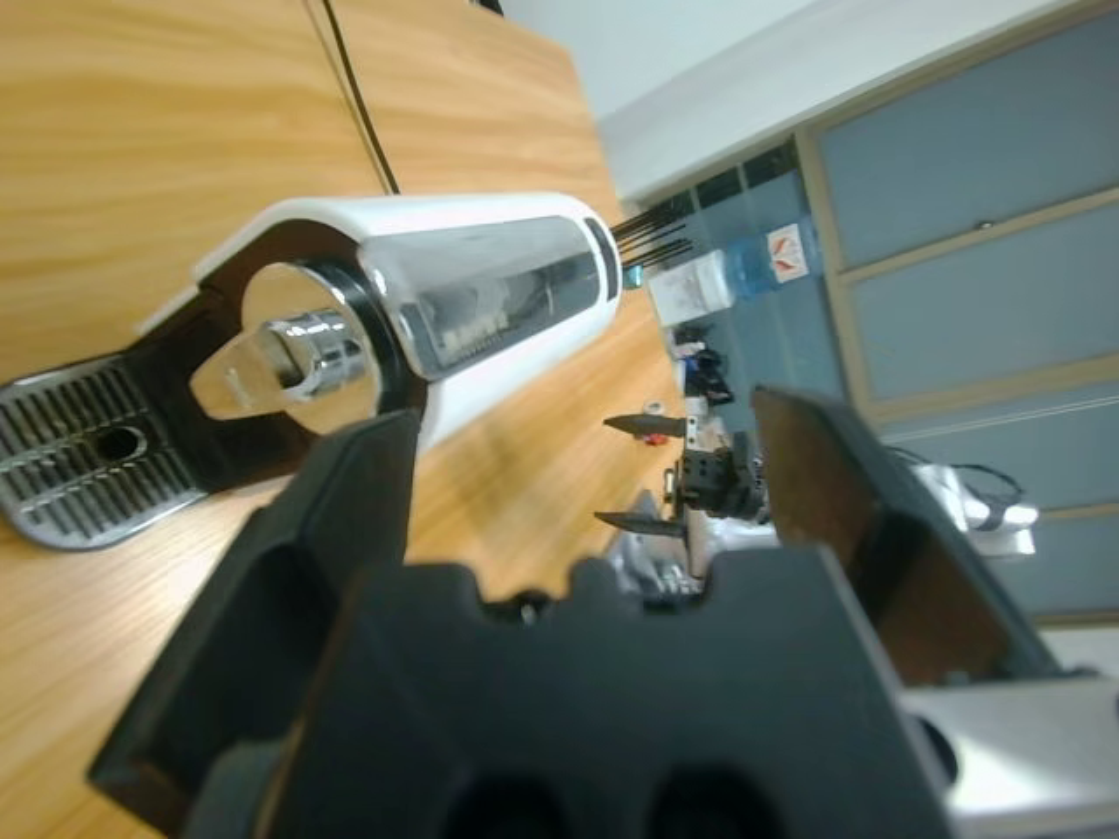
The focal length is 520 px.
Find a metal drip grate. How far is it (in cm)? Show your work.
Location: (91, 467)
Endpoints: (36, 376), (123, 537)
Apparent span = √((123 − 36)² + (537 − 376)²) = 183 px
True span ≈ 8.2 cm
Depth = focal length × true span ÷ apparent span = 520 × 8.2 ÷ 183 = 23.3 cm
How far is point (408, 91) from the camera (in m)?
0.522
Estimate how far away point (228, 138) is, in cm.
35.2
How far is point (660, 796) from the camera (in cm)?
4.1
